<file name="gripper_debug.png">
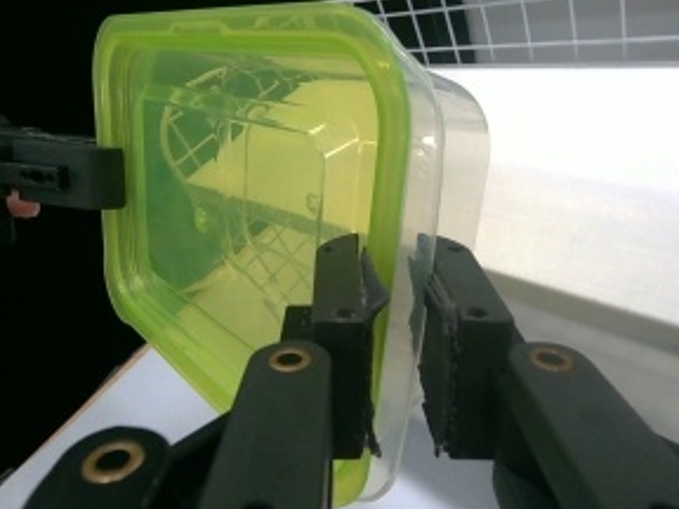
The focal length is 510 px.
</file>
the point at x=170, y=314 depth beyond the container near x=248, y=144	3.9 cm
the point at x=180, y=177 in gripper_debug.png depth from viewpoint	20.0 cm
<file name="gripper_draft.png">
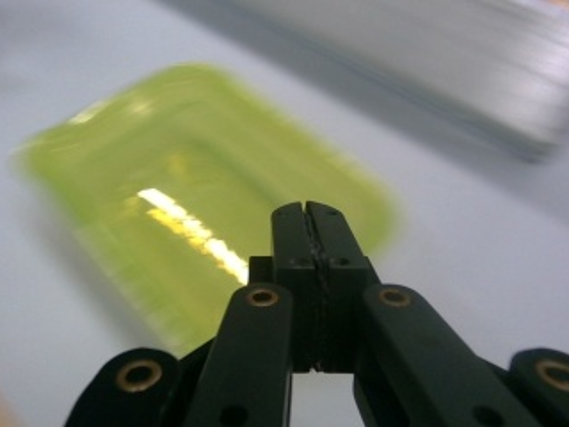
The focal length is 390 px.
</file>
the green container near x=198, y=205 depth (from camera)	23.9 cm
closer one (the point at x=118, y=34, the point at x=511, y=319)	the point at x=511, y=319
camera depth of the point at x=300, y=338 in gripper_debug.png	8.7 cm
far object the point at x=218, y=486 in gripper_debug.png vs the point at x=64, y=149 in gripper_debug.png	the point at x=64, y=149 in gripper_debug.png
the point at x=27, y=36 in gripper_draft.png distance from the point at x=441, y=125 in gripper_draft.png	33.5 cm
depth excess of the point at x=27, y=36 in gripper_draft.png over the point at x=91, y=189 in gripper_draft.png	6.7 cm
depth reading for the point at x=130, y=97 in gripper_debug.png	20.1 cm
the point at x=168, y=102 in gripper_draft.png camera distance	28.0 cm
